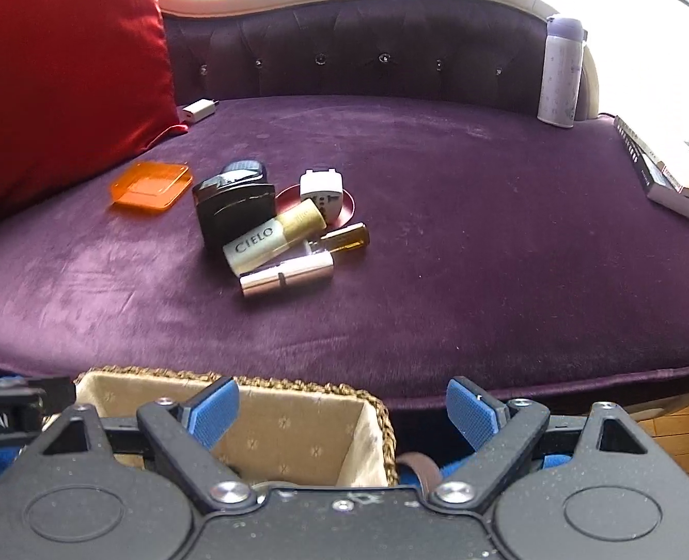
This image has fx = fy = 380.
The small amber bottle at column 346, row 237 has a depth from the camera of 30.8 cm.
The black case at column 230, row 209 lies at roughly 28.8 cm from the camera.
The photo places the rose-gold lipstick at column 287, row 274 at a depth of 28.4 cm.
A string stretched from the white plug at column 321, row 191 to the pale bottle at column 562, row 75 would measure 45.2 cm.
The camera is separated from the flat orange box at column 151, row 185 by 37.2 cm.
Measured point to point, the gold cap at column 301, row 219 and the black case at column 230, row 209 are 5.7 cm apart.
